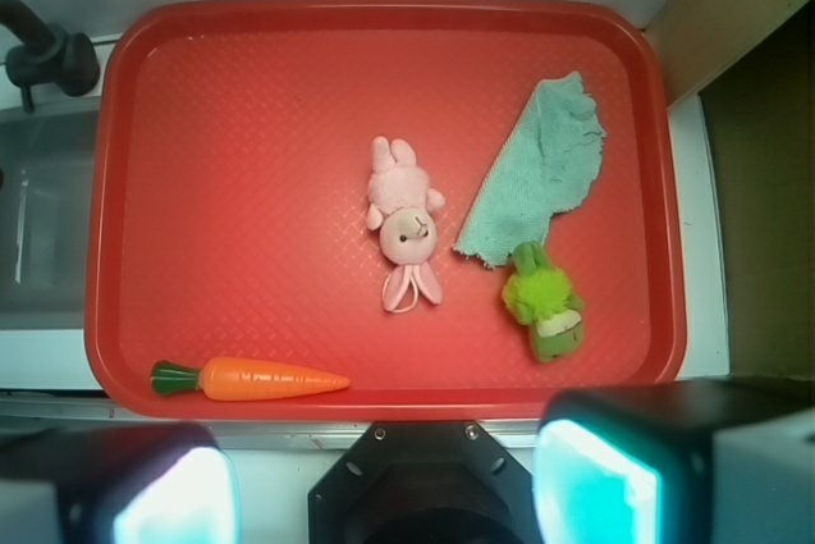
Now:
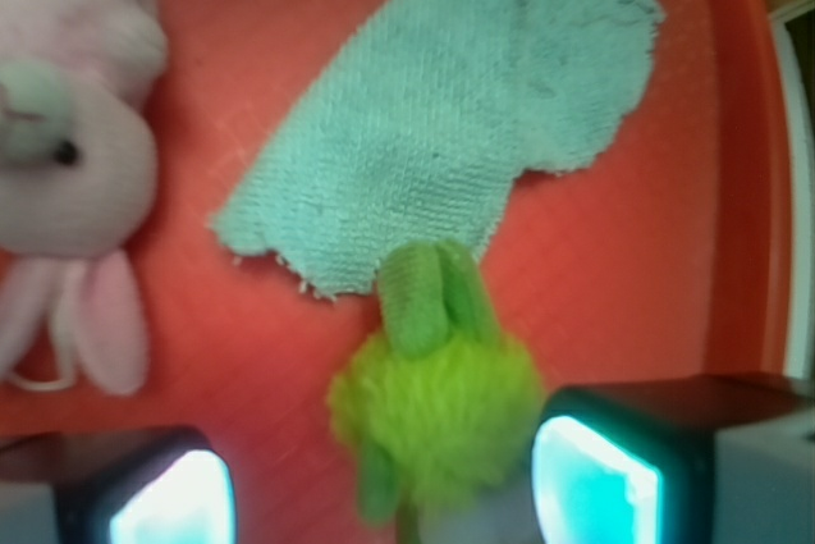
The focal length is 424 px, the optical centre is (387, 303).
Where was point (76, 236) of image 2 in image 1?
[422, 256]
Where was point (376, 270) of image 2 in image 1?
[508, 255]
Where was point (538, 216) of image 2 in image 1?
[563, 227]
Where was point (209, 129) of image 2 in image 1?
[442, 218]
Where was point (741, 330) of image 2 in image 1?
[660, 257]
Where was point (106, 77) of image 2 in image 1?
[428, 210]
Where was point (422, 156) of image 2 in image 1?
[517, 215]
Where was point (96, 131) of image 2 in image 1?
[430, 226]
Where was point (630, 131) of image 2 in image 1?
[596, 187]
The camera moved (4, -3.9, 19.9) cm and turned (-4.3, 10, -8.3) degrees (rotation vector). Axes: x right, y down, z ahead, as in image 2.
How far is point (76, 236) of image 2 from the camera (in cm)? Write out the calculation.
Same point in image 1: (422, 256)
Lens distortion: too large to triangulate
Depth ≈ 7.7 cm
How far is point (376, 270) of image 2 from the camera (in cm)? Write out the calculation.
Same point in image 1: (508, 255)
Lens distortion: small
Corrected for the turn = (508, 255) rotated by (4.3, -10, 8.3) degrees = (440, 237)
Parallax in x = 440 - 376 = 64 px
Pixels from centre = 440 - 387 = 53 px
Depth = (focal length × move right - pixels from centre × move ahead) / parallax = (424 × 4 - 53 × 19.9) / 64 = (1696 - 1054.7) / 64 = 641.3 / 64 = 10.0 cm
